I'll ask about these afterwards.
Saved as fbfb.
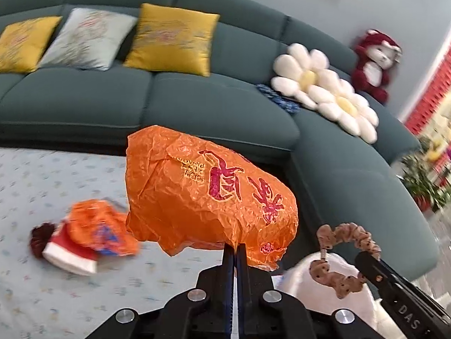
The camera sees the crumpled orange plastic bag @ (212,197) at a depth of 12.1 centimetres.
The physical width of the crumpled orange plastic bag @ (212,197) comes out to 6.3 centimetres.
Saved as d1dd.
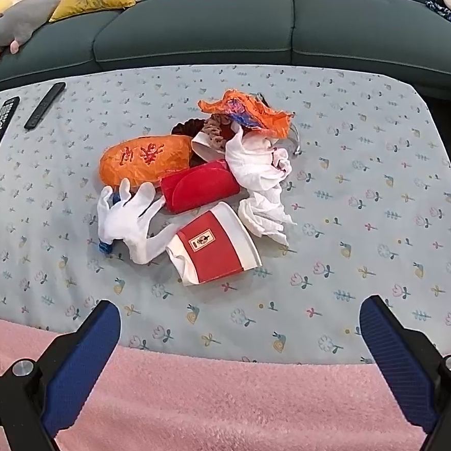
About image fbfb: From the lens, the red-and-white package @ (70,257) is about 27.9 centimetres away.
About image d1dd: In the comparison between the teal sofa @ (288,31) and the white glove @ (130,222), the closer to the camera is the white glove.
